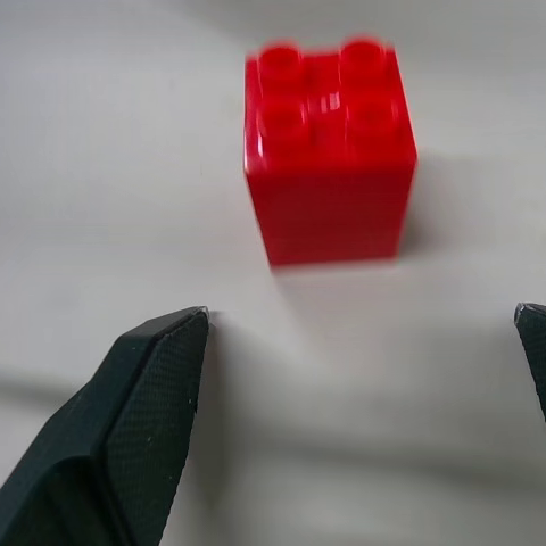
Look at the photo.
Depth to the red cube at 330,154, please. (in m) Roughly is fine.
Around 0.08 metres.
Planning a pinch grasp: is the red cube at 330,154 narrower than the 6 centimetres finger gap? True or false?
True.
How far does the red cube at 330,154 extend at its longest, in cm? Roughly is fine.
About 4 centimetres, I think.
